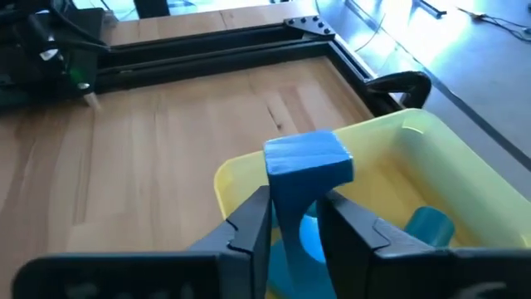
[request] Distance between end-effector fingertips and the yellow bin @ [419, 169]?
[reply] ~18.4 cm.
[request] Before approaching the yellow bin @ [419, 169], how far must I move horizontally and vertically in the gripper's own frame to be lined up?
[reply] 12.5 cm right; 4.6 cm down.
